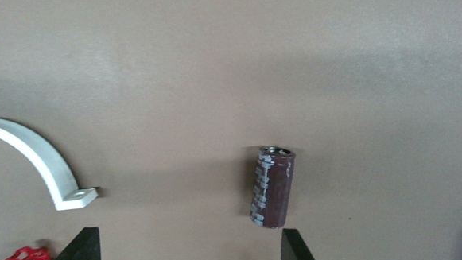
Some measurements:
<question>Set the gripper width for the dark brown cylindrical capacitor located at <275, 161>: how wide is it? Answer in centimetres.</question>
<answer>2.7 centimetres</answer>
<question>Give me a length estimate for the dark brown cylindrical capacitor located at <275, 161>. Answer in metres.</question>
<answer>0.065 metres</answer>
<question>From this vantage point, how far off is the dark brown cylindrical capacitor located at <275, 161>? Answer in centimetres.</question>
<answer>23.7 centimetres</answer>
